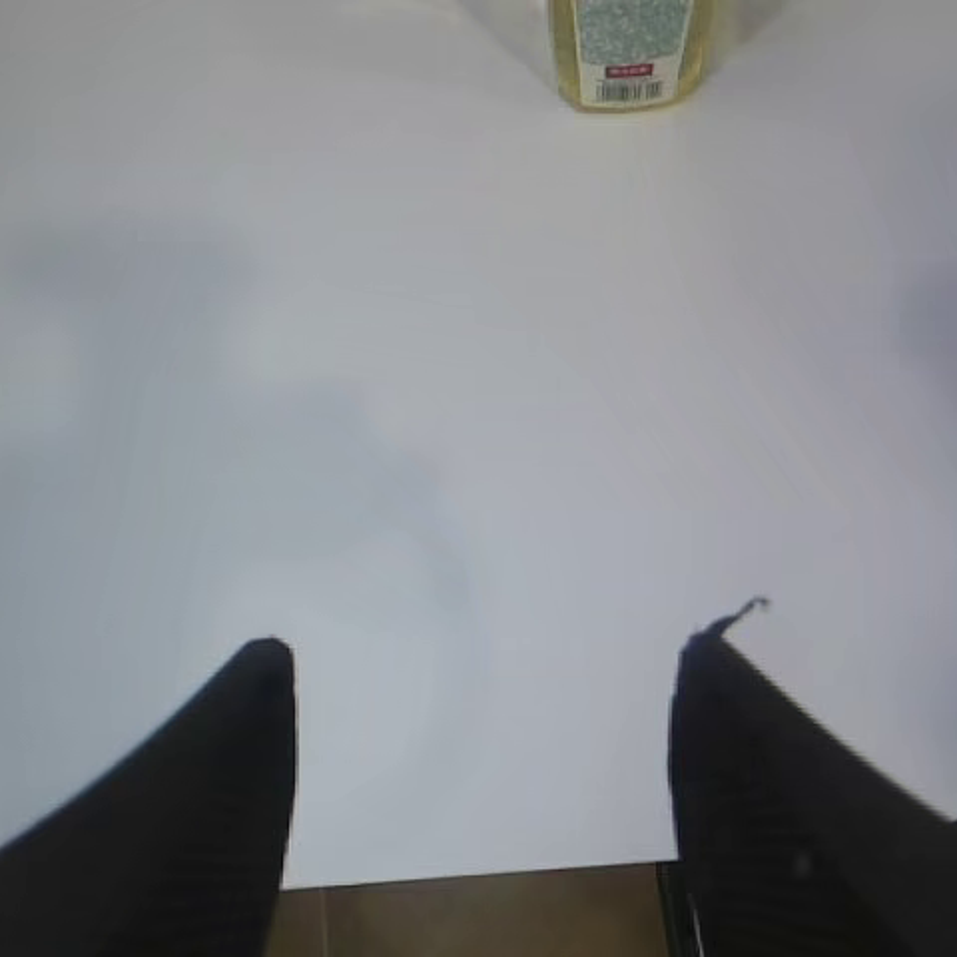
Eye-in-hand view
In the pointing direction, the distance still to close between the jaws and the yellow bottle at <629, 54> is twenty-nine centimetres.
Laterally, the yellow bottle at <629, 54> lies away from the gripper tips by six centimetres right.
